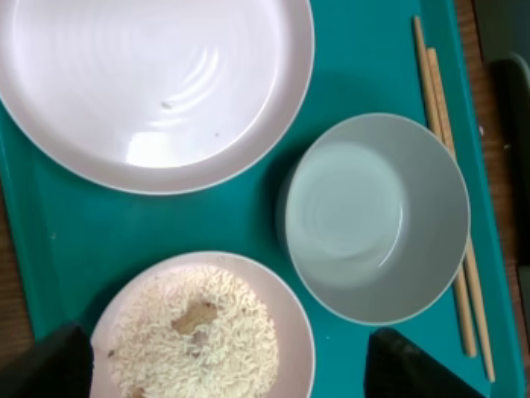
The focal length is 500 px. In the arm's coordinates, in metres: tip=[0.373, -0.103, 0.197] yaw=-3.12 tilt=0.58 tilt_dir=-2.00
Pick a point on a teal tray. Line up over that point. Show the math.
Teal tray: at (93, 231)
Where the gripper would land: (135, 251)
Error right in the image ≈ -0.024 m
Error up in the image ≈ 0.012 m
Image right, in the arm's axes = (cos(yaw), sin(yaw)) = (cos(-3.12), sin(-3.12)) = (-1.000, -0.022)
Image up, in the arm's axes = (-sin(yaw), cos(yaw)) = (0.022, -1.000)
Move = error right * image right + error up * image up = -0.024 * (-1.000, -0.022) + 0.012 * (0.022, -1.000) = (0.024, -0.011) m
Target = tip + move = (0.373, -0.103) + (0.024, -0.011) = (0.397, -0.114) m
Length of the move = sqrt(0.024^2 + (-0.011)^2) = 0.026 m
Lined up before moving (within 0.02 m)? 0.026 >= 0.02, so no
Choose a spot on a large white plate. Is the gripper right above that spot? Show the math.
Large white plate: at (146, 25)
Where the gripper would land: (135, 251)
Error right in the image ≈ 0.003 m
Error up in the image ≈ 0.132 m
Image right, in the arm's axes = (cos(yaw), sin(yaw)) = (cos(-3.12), sin(-3.12)) = (-1.000, -0.022)
Image up, in the arm's axes = (-sin(yaw), cos(yaw)) = (0.022, -1.000)
Move = error right * image right + error up * image up = 0.003 * (-1.000, -0.022) + 0.132 * (0.022, -1.000) = (0.000, -0.132) m
Target = tip + move = (0.373, -0.103) + (0.000, -0.132) = (0.373, -0.235) m
Length of the move = sqrt(0.000^2 + (-0.132)^2) = 0.132 m
Lined up (within 0.02 m)? 0.132 >= 0.02, so no
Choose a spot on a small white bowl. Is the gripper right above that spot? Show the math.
Small white bowl: at (372, 208)
Where the gripper would land: (135, 251)
Error right in the image ≈ 0.154 m
Error up in the image ≈ 0.025 m
Image right, in the arm's axes = (cos(yaw), sin(yaw)) = (cos(-3.12), sin(-3.12)) = (-1.000, -0.022)
Image up, in the arm's axes = (-sin(yaw), cos(yaw)) = (0.022, -1.000)
Move = error right * image right + error up * image up = 0.154 * (-1.000, -0.022) + 0.025 * (0.022, -1.000) = (-0.153, -0.028) m
Target = tip + move = (0.373, -0.103) + (-0.153, -0.028) = (0.220, -0.131) m
Length of the move = sqrt((-0.153)^2 + (-0.028)^2) = 0.156 m
Lined up (within 0.02 m)? 0.156 >= 0.02, so no
